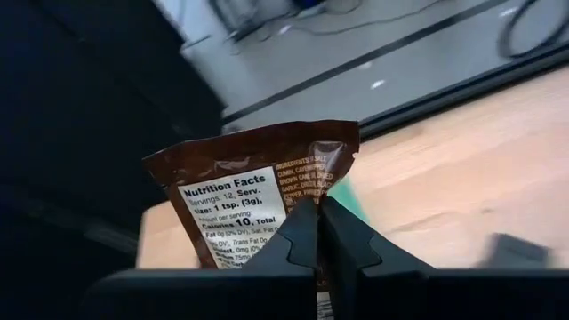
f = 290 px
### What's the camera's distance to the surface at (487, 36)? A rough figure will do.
approx. 4 feet

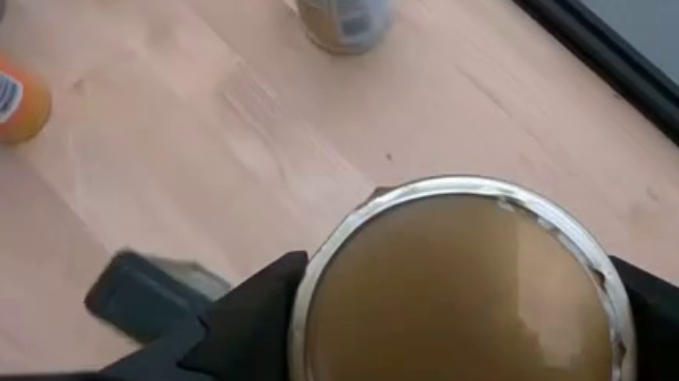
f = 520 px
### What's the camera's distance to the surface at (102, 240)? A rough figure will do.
approx. 1 foot

